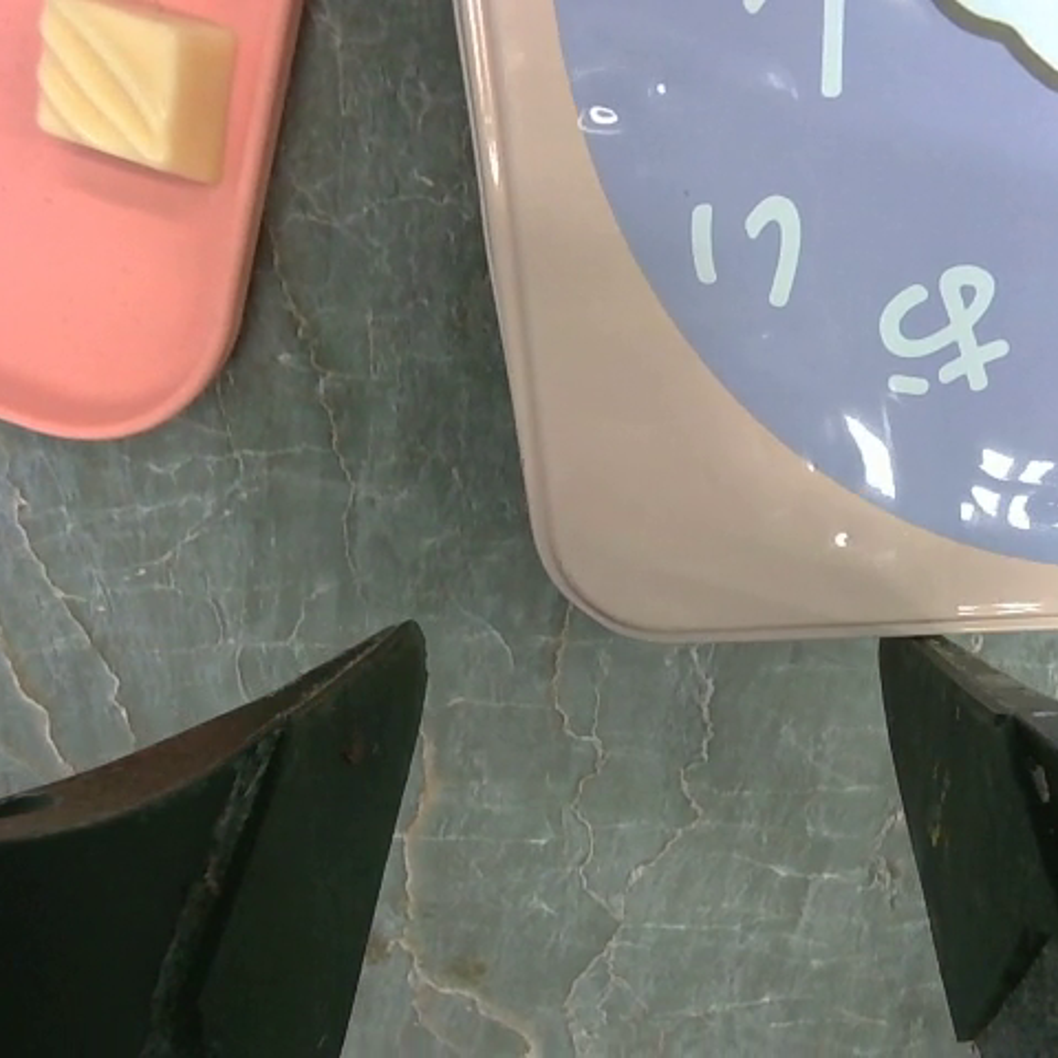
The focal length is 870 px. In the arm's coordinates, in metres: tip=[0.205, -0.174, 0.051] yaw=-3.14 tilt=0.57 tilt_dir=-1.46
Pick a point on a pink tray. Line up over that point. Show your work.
Pink tray: at (98, 274)
Going straight down, the gripper lands at: (667, 556)
Error right in the picture ≈ -0.113 m
Error up in the picture ≈ 0.061 m
Picture right, in the arm's axes = (cos(yaw), sin(yaw)) = (cos(-3.14), sin(-3.14)) = (-1.000, -0.002)
Picture up, in the arm's axes = (-sin(yaw), cos(yaw)) = (0.002, -1.000)
Move = error right × picture right + error up × picture up = -0.113 × (-1.000, -0.002) + 0.061 × (0.002, -1.000) = (0.113, -0.061) m
Target = tip + move = (0.205, -0.174) + (0.113, -0.061) = (0.318, -0.235) m
Distance to move = √(0.113² + (-0.061)²) = 0.128 m
Already lined up (within 0.02 m)? 0.128 ≥ 0.02, so no
